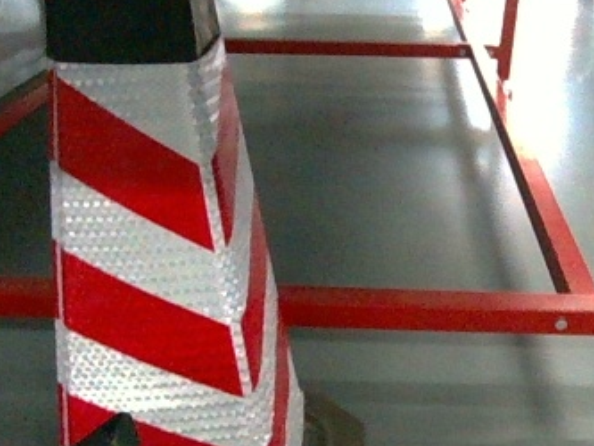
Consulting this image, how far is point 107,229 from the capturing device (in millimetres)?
545

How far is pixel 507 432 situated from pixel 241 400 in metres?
0.432

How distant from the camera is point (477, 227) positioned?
137.2 cm

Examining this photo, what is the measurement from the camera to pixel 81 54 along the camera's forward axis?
1.652 ft

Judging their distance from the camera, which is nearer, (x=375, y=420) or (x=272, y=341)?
(x=272, y=341)

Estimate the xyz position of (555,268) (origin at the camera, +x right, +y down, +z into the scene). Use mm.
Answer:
(365, 64, 982)

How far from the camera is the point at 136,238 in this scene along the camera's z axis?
1.790 feet

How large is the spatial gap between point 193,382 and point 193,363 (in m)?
0.018

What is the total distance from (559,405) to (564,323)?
0.394 feet

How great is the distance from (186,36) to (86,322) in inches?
9.24

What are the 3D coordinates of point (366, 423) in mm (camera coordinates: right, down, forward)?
(89, 256, 892)

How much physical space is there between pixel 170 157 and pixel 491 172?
122.6cm

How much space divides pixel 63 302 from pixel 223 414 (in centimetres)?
15.7

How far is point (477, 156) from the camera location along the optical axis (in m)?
1.725

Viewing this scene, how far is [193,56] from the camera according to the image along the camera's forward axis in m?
0.502

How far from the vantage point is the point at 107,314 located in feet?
1.866

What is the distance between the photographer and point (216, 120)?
1.777 ft

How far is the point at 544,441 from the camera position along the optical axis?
2.785ft

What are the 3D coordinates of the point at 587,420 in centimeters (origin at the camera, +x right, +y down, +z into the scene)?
(37.5, 25.5, 87.9)
